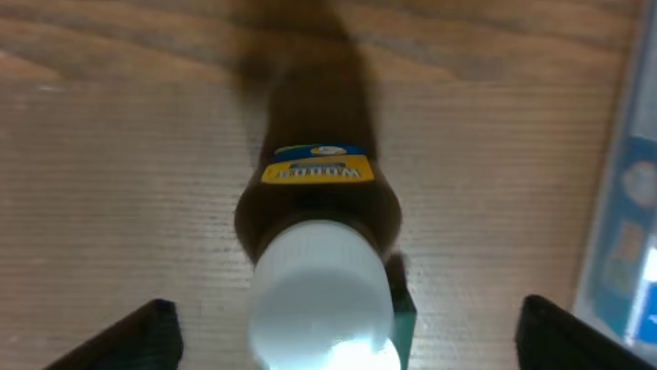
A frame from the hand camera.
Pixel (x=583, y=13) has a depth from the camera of 178 mm.
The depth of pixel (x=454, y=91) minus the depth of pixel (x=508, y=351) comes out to -38 mm.
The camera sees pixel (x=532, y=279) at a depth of 213 mm.
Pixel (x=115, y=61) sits 178 mm from the camera.
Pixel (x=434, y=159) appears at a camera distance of 194 mm.
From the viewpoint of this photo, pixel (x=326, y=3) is 174 mm away.
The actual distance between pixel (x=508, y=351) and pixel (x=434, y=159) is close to 107 mm.
